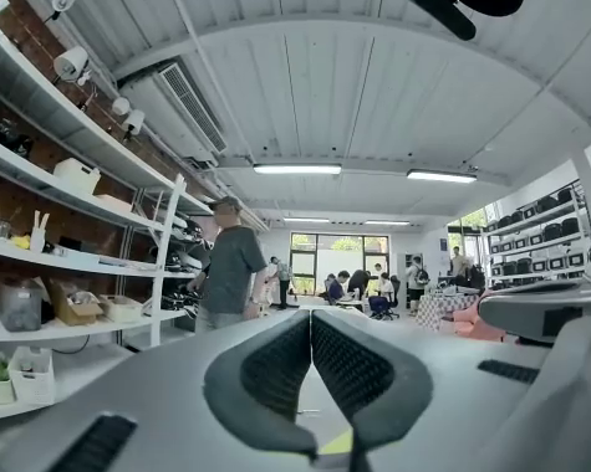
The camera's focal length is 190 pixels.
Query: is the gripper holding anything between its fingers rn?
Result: No, nothing in the gripper.
Query: Determine the additional camera distance of the spot at (151, 122) over the person seen at (232, 277). A rough figure will do. Spell it out.
Result: thirty-one centimetres
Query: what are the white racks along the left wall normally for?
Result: They're shelves for storing boxes, bins and other items.
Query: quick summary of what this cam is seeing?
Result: A wide-angle view from a gripper with dark textured fingers, looking into a bright workshop-style room with shelves along the sides and several people standing or working near the windows at the back.
